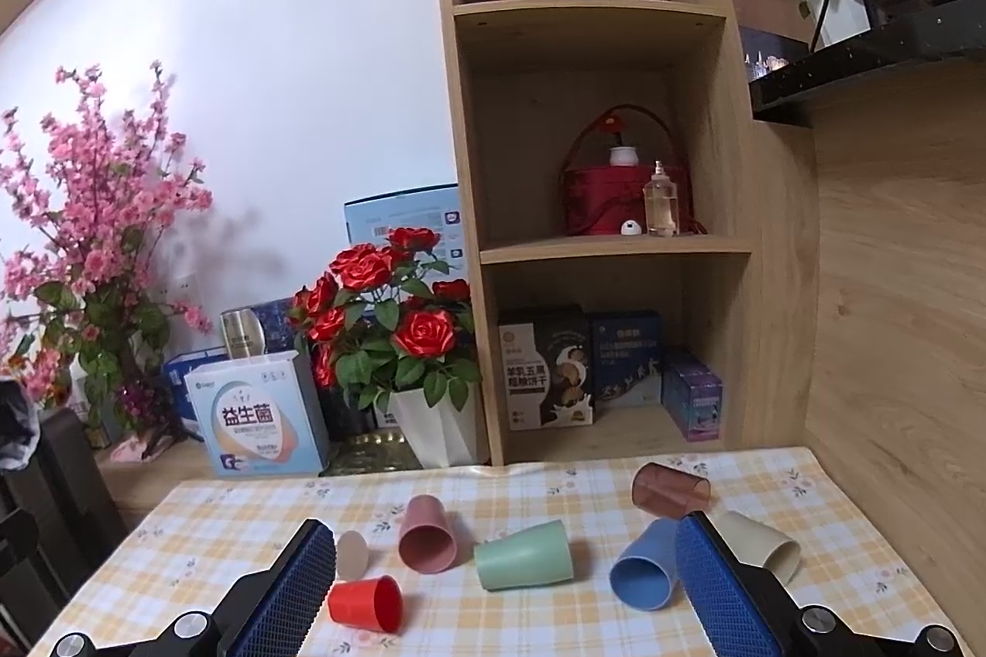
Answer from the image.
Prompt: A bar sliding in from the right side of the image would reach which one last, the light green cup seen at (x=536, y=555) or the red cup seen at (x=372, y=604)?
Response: The red cup.

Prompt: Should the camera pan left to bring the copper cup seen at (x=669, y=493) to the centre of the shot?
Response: No.

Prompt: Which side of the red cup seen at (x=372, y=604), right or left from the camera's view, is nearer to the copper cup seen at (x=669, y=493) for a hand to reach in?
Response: Right.

